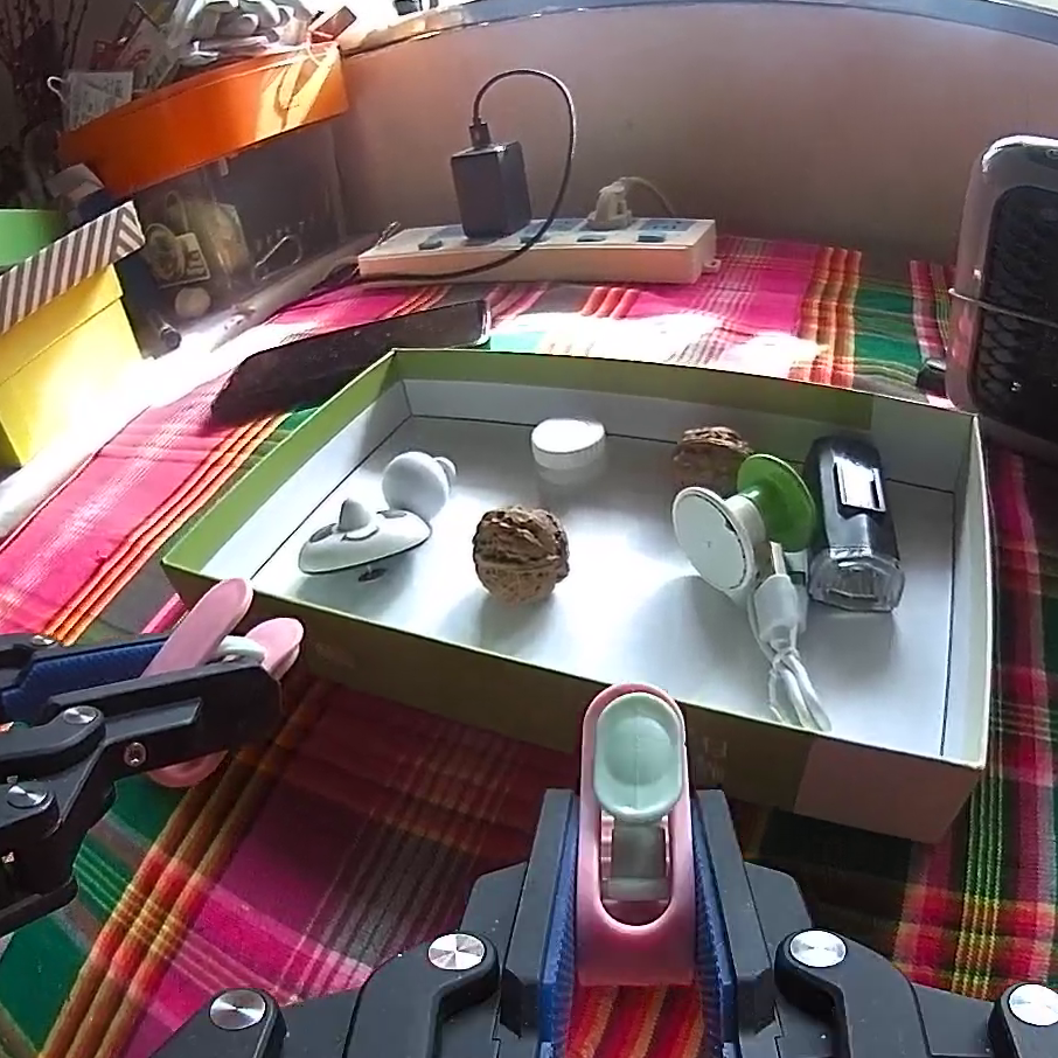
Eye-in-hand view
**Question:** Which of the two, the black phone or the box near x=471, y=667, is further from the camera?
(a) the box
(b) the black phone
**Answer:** b

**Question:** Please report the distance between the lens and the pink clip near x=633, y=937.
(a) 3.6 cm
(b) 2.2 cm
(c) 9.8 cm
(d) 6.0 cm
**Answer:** c

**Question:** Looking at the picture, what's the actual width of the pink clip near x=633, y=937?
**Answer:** 1.7 cm

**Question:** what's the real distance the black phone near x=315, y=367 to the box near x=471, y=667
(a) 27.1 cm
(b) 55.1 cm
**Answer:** a

